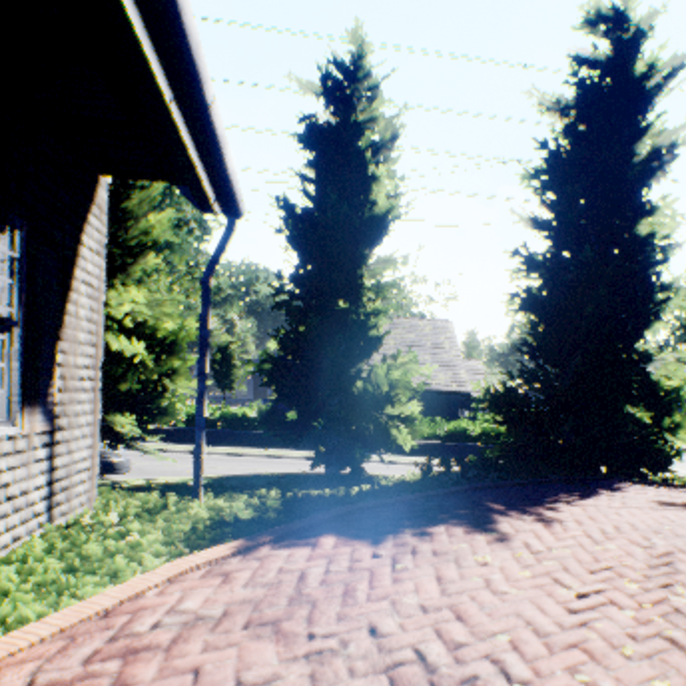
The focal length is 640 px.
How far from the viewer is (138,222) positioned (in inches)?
548

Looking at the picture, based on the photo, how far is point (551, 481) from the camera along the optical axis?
10017mm

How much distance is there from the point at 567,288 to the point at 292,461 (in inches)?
608

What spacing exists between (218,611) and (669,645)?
8.86ft

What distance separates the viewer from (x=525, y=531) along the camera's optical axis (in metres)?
5.99

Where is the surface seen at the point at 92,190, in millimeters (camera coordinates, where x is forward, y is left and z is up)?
(6777, 2445, 1429)

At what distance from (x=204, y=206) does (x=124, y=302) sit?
6.60 meters

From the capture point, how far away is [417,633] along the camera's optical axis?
349 centimetres

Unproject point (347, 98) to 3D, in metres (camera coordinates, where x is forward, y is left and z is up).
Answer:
(13.83, -0.16, 4.77)

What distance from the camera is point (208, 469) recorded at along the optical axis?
22.0m

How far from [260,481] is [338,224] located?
5.40 meters

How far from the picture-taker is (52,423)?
223 inches

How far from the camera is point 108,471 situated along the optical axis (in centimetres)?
1764

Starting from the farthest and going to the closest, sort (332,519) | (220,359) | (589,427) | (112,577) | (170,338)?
(220,359) → (170,338) → (589,427) → (332,519) → (112,577)

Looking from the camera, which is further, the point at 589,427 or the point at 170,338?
the point at 170,338

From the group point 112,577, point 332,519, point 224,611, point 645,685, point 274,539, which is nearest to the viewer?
point 645,685

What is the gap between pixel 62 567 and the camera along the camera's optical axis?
439cm

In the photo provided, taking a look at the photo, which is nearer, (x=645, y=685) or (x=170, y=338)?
(x=645, y=685)

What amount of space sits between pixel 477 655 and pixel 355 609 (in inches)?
35.4

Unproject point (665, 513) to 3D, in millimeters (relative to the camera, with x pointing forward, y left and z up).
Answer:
(7538, -4045, -2152)

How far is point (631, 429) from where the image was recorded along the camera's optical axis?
39.3 ft

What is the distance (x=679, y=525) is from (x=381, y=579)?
4174 millimetres

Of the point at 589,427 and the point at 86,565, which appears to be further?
the point at 589,427
